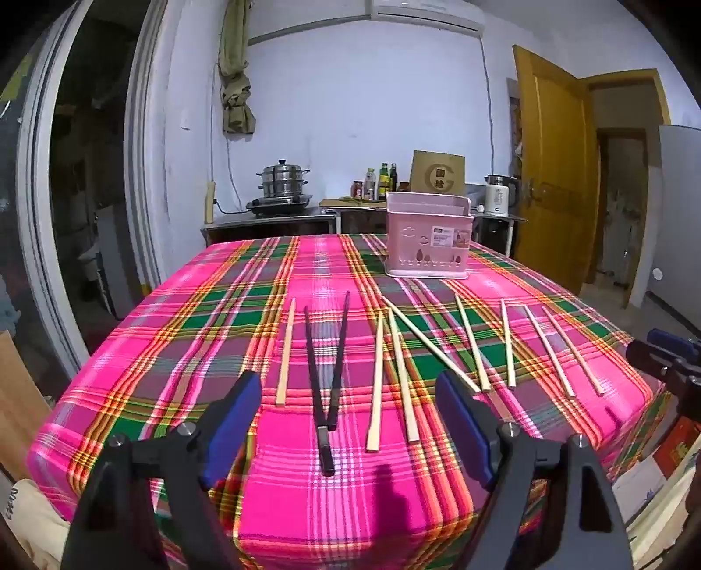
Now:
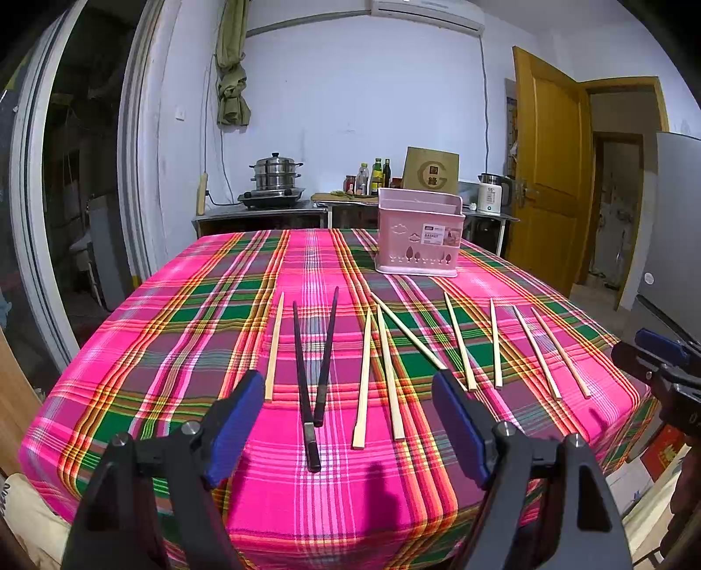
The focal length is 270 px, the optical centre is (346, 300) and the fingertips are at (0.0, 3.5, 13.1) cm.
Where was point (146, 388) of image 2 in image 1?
[157, 395]
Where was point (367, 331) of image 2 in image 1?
[379, 334]
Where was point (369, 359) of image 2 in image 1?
[382, 362]
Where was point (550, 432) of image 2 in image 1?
[565, 431]
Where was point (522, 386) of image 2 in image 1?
[535, 385]
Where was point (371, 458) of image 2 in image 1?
[385, 461]
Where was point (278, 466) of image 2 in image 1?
[291, 470]
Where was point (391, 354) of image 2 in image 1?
[404, 357]
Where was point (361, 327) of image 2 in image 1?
[373, 330]
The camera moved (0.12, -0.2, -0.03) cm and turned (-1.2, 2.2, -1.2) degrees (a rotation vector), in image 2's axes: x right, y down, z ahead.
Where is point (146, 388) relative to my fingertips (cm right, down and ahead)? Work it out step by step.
In image 1: (157, 395)
Lens distortion: too large to triangulate
Depth by eye ≈ 18.6 cm
Right of the camera ≈ -18.2 cm
Down from the camera ≈ 8.0 cm
From the fingertips = (right, down, depth) - fingertips = (-18.2, 8.0, 18.6) - (0.0, 3.5, 13.1) = (-18.2, 4.5, 5.5) cm
Between the fingers? no
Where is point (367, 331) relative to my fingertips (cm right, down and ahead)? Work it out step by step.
In image 1: (379, 334)
Lens distortion: small
With the camera's turn undone = (379, 334) rotated by (1.2, -2.2, 1.2) degrees = (368, 329)
Disparity in y = 329 - 331 = -2 px, too small to triangulate
Depth by eye ≈ 28.7 cm
Right of the camera = (x - centre x) * depth / focal length = (367 - 346) * 28.7 / 270 = 2.2 cm
Down from the camera = (y - centre y) * depth / focal length = (331 - 300) * 28.7 / 270 = 3.3 cm
From the fingertips = (right, down, depth) - fingertips = (2.2, 3.3, 28.7) - (0.0, 3.5, 13.1) = (2.2, -0.2, 15.6) cm
Between the fingers? no
